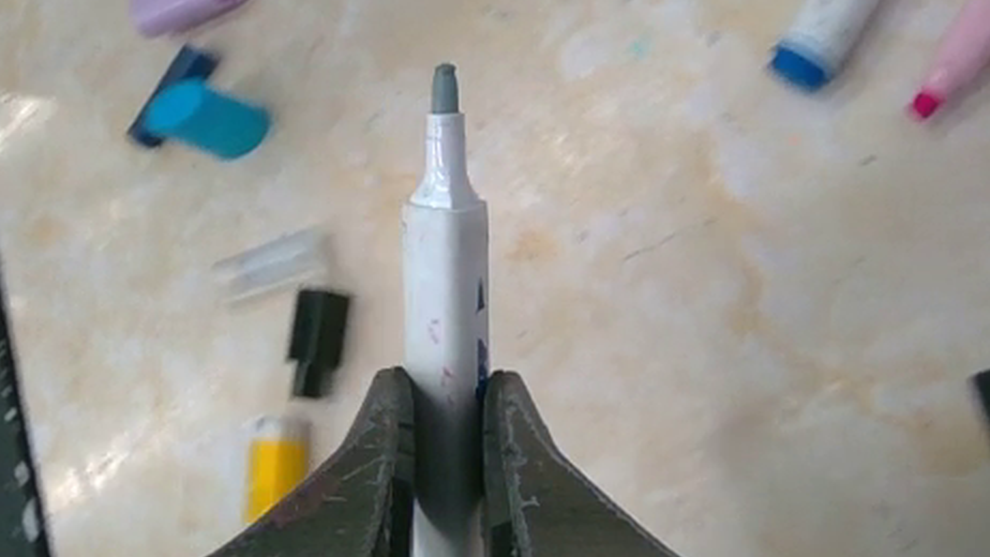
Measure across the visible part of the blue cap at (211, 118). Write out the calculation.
True size ~ 3.7 cm
Endpoints: (149, 105), (266, 131)
Size in pixels = sqrt((266 - 149)**2 + (131 - 105)**2) = 120 px
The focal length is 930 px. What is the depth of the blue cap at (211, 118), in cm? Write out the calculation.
Depth = focal length * true size / size in pixels = 930 * 3.7 / 120 = 28.7 cm
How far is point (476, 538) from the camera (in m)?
0.13
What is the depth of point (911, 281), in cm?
20.4
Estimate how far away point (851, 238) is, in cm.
21.2
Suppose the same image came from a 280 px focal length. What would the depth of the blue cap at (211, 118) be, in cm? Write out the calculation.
Depth = focal length * true size / size in pixels = 280 * 3.7 / 120 = 8.6 cm
